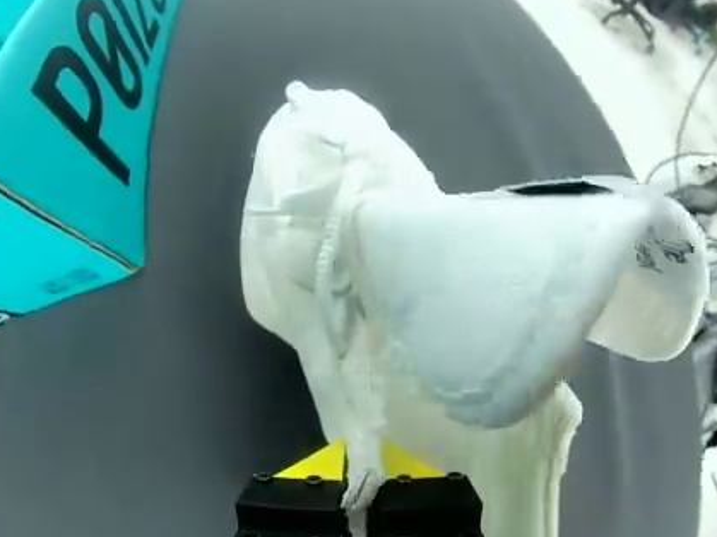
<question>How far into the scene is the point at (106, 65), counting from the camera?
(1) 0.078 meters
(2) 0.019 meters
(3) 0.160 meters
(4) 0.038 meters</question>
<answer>(3)</answer>
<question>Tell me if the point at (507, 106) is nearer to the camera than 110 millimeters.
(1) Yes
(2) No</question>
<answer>(2)</answer>
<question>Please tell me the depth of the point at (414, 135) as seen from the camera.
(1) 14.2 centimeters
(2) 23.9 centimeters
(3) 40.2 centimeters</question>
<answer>(2)</answer>
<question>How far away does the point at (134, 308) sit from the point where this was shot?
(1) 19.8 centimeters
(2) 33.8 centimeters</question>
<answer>(1)</answer>
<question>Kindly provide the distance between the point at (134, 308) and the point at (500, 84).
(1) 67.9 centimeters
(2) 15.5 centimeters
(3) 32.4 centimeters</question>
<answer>(3)</answer>
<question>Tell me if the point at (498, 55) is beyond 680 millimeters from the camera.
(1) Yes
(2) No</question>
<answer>(2)</answer>
